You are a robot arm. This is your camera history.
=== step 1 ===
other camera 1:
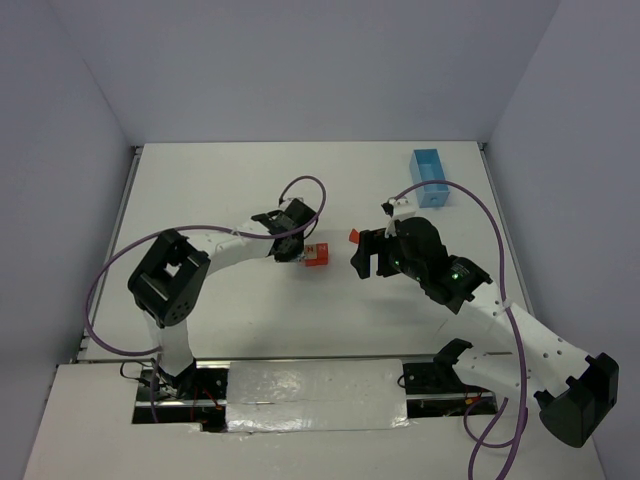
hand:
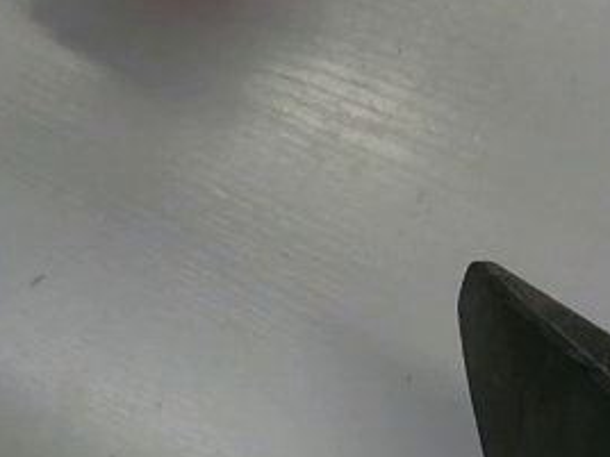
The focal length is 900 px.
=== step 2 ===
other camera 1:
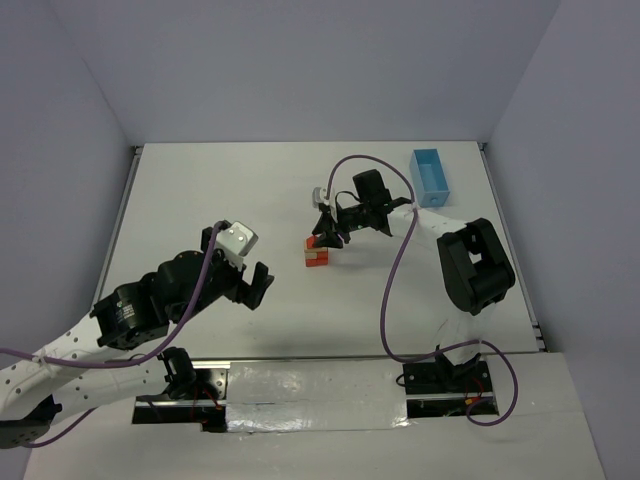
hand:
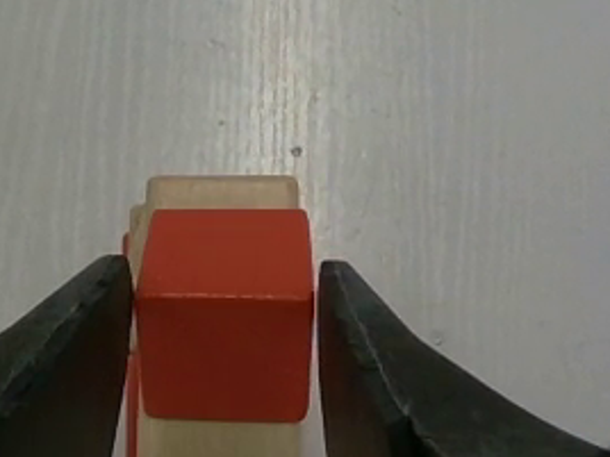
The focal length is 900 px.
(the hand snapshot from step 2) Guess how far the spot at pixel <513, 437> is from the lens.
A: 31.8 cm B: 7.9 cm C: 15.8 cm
B
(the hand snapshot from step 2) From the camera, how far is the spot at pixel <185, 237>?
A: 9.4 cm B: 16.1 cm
B
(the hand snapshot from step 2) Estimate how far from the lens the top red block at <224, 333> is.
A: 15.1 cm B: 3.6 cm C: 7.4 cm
A
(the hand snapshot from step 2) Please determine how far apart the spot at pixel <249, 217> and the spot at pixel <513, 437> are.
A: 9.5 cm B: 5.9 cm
A
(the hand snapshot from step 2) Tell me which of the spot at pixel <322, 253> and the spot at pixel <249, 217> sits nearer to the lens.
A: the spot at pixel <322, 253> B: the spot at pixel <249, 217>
B
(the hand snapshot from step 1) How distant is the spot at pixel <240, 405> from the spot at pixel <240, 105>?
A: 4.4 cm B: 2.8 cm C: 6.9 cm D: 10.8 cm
D
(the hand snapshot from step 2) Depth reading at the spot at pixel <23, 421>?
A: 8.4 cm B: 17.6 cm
A
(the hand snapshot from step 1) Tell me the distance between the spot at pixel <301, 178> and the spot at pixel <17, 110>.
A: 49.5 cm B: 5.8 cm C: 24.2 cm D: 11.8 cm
D
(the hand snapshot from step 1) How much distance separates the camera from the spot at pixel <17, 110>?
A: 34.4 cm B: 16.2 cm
A
